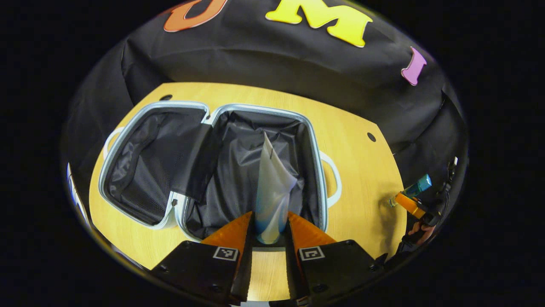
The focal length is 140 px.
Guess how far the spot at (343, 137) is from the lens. 41.0 cm
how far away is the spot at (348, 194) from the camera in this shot 29.1 cm
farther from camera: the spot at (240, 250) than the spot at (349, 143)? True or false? False
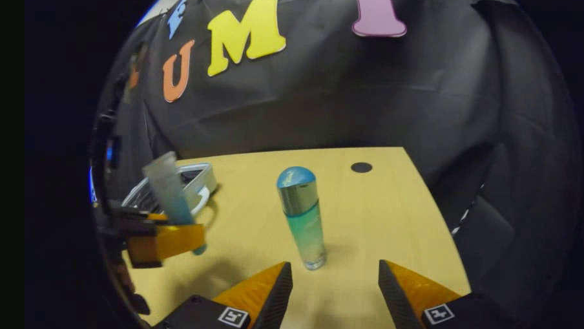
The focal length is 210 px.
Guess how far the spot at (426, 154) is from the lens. 65.3 cm
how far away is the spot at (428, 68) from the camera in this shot 51.7 cm
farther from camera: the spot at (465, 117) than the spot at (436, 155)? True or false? False
